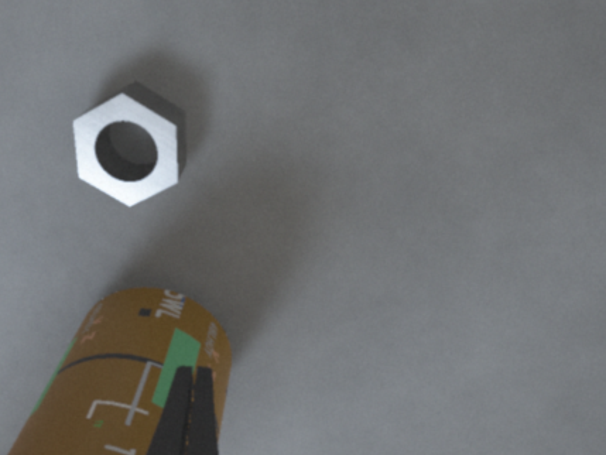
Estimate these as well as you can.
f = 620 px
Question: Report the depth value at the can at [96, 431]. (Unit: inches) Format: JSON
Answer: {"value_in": 7.6}

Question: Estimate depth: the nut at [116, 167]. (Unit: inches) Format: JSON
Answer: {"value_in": 9.5}

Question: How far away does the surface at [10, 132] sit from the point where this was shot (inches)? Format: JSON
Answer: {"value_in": 9.7}

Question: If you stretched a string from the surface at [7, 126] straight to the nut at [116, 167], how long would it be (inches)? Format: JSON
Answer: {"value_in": 2.0}

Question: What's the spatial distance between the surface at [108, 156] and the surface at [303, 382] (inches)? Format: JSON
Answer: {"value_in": 5.6}

